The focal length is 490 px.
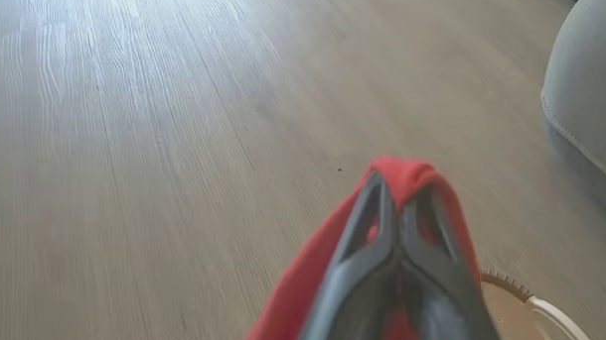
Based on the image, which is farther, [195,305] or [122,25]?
[122,25]

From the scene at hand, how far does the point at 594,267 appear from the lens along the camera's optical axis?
0.58 m

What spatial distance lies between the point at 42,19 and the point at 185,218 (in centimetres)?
64.8

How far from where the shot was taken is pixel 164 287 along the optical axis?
65.2 centimetres

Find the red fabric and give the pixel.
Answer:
(288,318)

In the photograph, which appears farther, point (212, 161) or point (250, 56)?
point (250, 56)

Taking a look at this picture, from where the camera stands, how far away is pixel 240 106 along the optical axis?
0.86 meters

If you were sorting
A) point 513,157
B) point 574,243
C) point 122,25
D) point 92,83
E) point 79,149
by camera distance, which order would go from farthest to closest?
point 122,25
point 92,83
point 79,149
point 513,157
point 574,243

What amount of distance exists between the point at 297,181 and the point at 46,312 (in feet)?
1.09

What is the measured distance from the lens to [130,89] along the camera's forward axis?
3.006ft

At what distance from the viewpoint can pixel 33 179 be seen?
0.79 m

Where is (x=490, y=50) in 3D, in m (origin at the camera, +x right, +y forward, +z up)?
(0.371, 0.911, 0.242)

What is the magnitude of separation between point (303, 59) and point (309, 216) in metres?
0.37

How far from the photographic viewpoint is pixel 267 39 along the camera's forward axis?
1.00 m

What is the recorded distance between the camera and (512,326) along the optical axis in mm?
435

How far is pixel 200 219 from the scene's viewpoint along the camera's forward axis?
71.5 centimetres

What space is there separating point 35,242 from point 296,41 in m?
0.55

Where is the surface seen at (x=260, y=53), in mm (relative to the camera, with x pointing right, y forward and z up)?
(-82, 964, 229)
